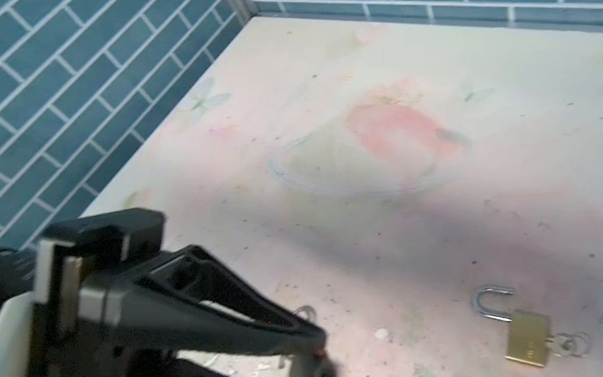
**What's the straight distance from the point at [387, 194] over to the larger brass padlock near [526, 337]?**
Around 7.8 inches

**What depth would a depth sensor at the camera report for the point at [387, 194]?**
Around 18.1 inches

**How far away does the larger brass padlock near [526, 337] sit from the point where this was shot?**
Around 12.1 inches

**What distance separates the point at [342, 294] from the camera?**
Around 16.3 inches

